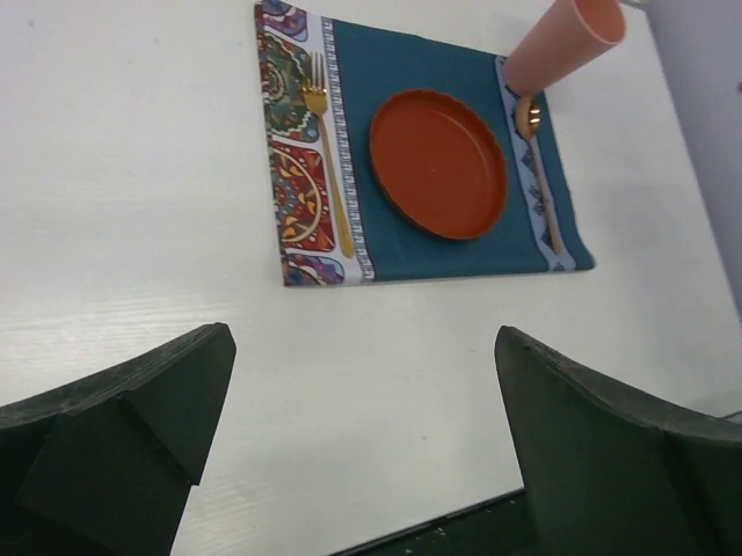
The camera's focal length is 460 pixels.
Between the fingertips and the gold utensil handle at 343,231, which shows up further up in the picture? The gold utensil handle at 343,231.
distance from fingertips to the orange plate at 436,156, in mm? 396 mm.
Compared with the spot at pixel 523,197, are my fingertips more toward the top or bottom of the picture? Bottom.
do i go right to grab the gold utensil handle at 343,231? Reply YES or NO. NO.
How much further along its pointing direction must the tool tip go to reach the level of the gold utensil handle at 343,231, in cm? 22.6 cm.
